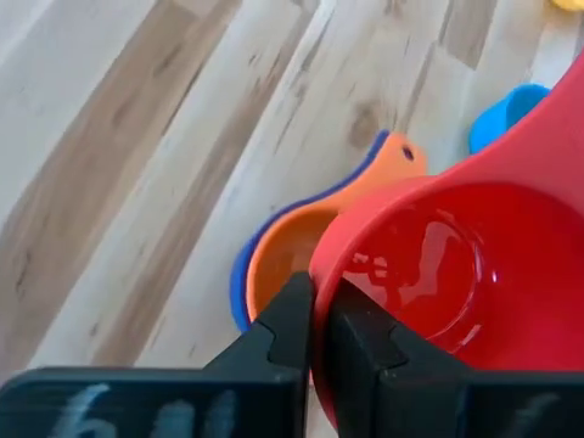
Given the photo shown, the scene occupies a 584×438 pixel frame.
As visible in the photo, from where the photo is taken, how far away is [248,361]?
6.0 cm

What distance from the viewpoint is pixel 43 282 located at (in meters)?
0.189

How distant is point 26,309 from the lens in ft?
0.607

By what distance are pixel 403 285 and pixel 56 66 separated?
0.211 meters

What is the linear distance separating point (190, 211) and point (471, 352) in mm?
155

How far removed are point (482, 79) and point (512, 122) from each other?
62 millimetres

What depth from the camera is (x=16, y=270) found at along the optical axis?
0.187 m

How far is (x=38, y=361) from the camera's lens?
0.183 m

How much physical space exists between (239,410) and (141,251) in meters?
0.187

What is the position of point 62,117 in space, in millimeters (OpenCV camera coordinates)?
(-123, -54, 207)

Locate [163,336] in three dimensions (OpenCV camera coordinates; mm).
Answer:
(-67, 61, 203)

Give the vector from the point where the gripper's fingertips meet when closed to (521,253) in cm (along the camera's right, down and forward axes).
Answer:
(6.1, -1.0, 0.8)

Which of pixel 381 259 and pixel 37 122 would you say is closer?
pixel 381 259

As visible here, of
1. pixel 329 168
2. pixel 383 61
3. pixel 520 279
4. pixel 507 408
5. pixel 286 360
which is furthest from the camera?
pixel 383 61

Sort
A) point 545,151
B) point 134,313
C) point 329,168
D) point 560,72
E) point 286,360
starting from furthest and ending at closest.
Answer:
point 560,72
point 329,168
point 134,313
point 545,151
point 286,360

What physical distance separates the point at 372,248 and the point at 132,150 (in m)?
0.154

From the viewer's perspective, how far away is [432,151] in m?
0.285

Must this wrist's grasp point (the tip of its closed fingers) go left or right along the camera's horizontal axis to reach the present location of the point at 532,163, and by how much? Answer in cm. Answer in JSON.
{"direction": "right", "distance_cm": 5.1}

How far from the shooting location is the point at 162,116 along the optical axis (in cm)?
22.5

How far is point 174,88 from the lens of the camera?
0.756 feet

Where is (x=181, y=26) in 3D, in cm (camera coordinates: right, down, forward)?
(-6.7, -11.8, 23.9)

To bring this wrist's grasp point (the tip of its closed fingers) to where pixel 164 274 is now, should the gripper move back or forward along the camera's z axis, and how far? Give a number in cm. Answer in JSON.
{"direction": "forward", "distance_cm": 10.0}

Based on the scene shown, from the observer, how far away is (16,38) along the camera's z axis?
0.206m

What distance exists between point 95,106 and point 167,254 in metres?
0.091

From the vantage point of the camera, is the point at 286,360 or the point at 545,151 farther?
the point at 545,151

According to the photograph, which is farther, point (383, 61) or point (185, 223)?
point (383, 61)

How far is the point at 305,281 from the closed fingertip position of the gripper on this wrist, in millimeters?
13
